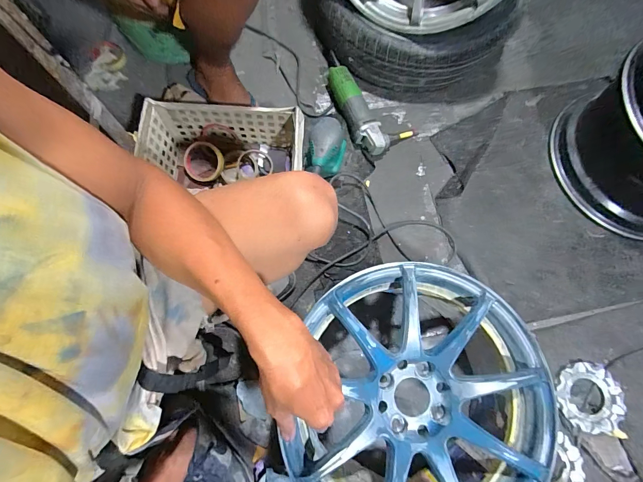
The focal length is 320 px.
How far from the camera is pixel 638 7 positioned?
0.939 metres

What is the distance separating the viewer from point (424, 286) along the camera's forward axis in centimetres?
58.0

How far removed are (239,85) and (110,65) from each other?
14.66 inches

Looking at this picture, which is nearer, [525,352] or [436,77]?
[525,352]

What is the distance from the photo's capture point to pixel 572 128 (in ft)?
2.733

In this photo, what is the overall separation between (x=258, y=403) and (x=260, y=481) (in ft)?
0.446

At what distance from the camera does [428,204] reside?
800mm

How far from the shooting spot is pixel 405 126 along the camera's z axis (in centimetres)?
85.4

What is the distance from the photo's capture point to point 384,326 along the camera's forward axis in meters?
0.716

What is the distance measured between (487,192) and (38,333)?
87.5 cm

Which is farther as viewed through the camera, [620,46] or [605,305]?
[620,46]

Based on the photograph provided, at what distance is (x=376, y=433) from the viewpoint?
1.621ft

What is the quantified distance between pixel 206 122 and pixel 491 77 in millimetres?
797

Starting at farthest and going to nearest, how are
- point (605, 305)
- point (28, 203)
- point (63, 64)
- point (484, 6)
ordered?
point (605, 305) > point (484, 6) > point (63, 64) > point (28, 203)

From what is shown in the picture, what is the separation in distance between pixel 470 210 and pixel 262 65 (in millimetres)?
680

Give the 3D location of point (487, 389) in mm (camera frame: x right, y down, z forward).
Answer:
(263, 234, 508)

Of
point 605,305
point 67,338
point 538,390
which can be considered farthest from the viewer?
point 605,305

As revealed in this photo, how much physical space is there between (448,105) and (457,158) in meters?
0.185

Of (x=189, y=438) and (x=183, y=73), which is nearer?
(x=189, y=438)

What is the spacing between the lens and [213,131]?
0.765 metres

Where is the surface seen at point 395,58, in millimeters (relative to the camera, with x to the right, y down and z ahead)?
(179, -445, 784)

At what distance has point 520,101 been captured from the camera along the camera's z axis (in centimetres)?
89.6

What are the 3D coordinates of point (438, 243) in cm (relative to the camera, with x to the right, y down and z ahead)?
(28.1, 0.7, 77.1)
